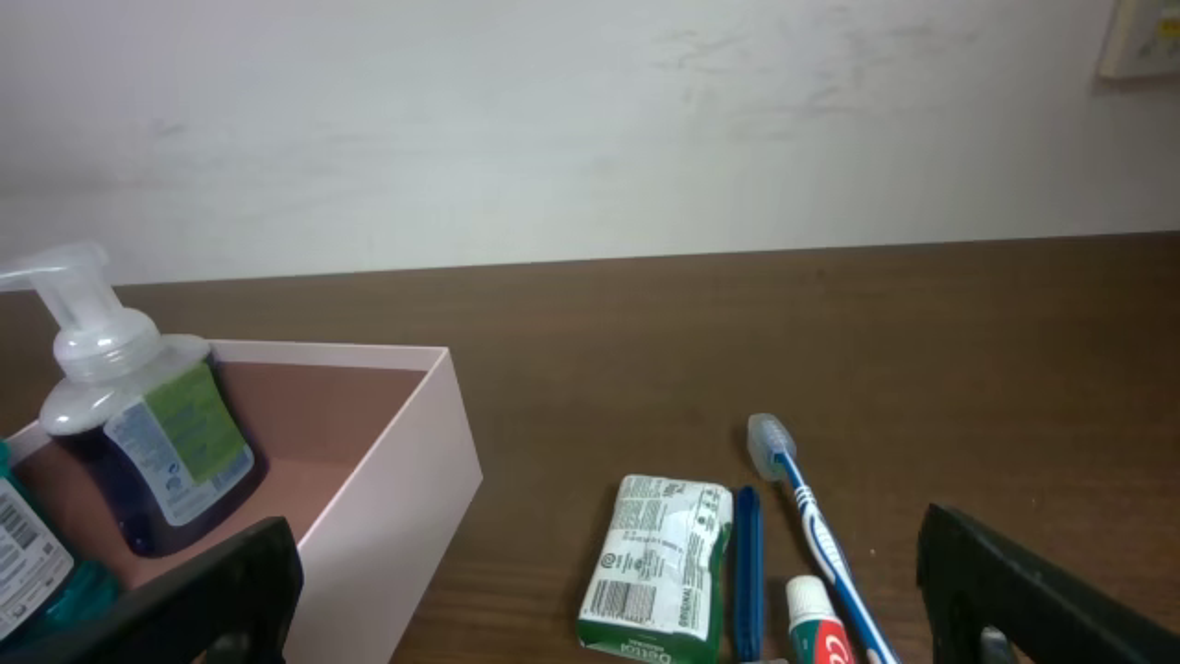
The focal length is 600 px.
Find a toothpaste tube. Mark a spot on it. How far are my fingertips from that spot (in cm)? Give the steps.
Where the fingertips would meet: at (583, 549), depth ≈ 9.5 cm
Toothpaste tube: at (817, 628), depth ≈ 22.9 cm
Ahead = object depth − fingertip depth = 22.9 − 9.5 = 13.4 cm
Right of the fingertips ≈ 9.0 cm
Down from the fingertips ≈ 8.0 cm
Total distance = √(ahead² + right² + down²) = √(13.4² + 9.0² + 8.0²) = 18.0 cm
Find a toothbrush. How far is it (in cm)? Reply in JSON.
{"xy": [771, 445], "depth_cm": 32.5}
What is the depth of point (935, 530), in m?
0.085
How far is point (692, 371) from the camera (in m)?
0.434
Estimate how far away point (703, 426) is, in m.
0.379
